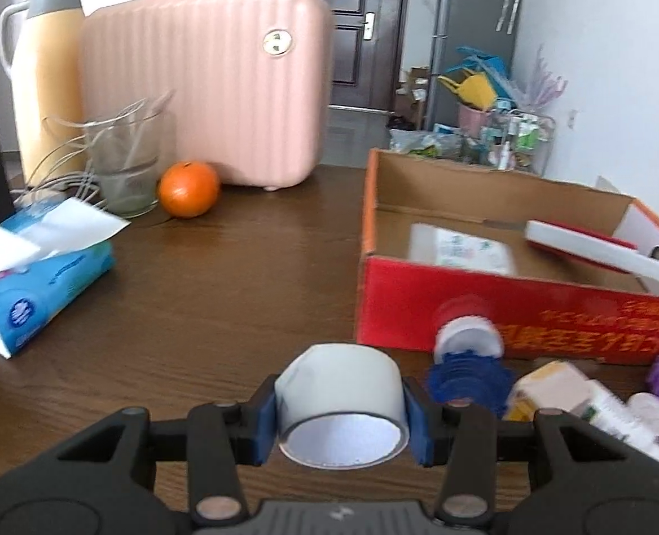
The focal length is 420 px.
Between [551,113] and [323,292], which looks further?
[551,113]

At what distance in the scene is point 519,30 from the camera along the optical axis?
240.4 centimetres

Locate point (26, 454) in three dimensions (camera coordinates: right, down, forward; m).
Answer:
(-0.180, 0.107, 0.182)

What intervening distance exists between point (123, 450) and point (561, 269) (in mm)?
426

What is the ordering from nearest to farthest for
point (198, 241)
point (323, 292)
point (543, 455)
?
point (543, 455) < point (323, 292) < point (198, 241)

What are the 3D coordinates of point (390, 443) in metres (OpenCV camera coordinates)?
(0.020, 0.057, 0.127)

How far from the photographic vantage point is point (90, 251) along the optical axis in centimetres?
30.4

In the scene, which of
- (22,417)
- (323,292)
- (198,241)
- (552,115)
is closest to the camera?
(22,417)

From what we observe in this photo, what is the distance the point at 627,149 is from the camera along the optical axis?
3.783 feet

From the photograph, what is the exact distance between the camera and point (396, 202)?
0.465m

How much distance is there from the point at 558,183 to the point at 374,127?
3.780 meters

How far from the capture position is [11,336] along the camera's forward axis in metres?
0.235

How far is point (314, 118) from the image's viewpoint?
44.3 cm

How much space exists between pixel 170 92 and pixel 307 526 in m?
0.475

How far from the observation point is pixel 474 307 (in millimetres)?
254

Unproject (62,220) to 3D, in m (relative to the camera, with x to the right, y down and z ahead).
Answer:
(-0.221, -0.041, 0.298)

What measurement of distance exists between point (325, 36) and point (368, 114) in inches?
168.71

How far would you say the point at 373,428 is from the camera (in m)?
0.126

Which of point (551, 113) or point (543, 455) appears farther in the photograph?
point (551, 113)

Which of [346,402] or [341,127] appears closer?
[346,402]

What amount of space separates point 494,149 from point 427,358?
80.77 inches

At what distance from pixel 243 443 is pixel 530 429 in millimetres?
72

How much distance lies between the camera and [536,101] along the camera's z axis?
6.801ft
